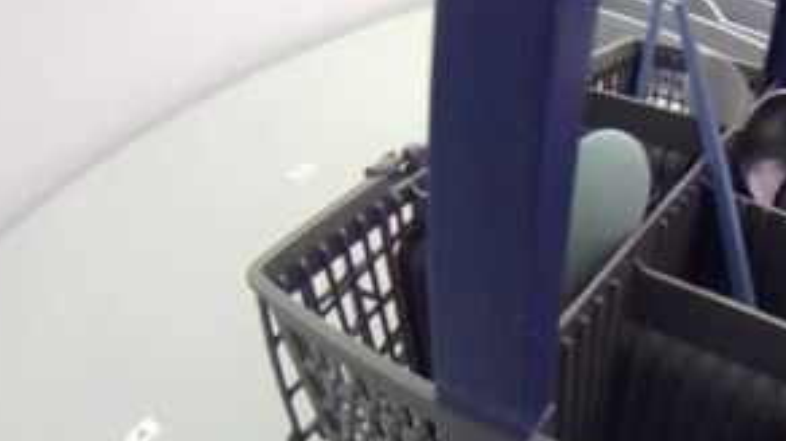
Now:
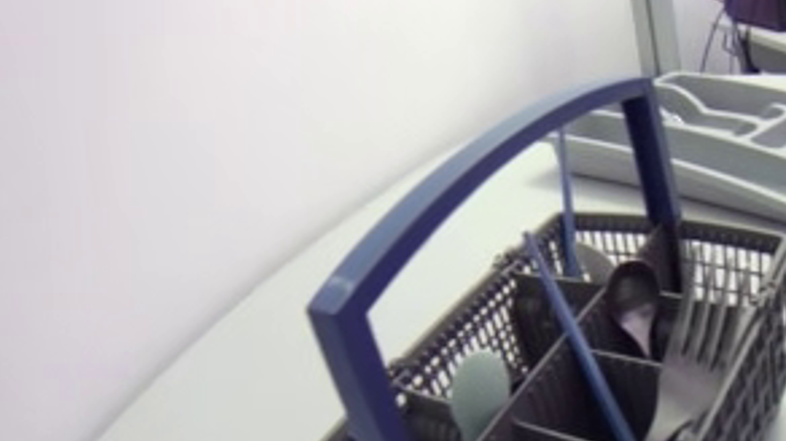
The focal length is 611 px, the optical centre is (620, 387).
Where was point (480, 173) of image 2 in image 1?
out of view
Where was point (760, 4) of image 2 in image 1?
out of view
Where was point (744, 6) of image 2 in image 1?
out of view
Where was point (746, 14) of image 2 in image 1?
out of view
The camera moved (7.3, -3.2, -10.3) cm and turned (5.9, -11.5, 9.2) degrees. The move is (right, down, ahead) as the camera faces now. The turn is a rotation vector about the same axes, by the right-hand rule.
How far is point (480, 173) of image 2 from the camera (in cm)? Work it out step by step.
Same point in image 1: out of view, so can't triangulate
Estimated depth ≈ 19.1 cm
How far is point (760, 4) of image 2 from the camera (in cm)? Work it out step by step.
Same point in image 1: out of view, so can't triangulate
Estimated depth ≈ 122.7 cm
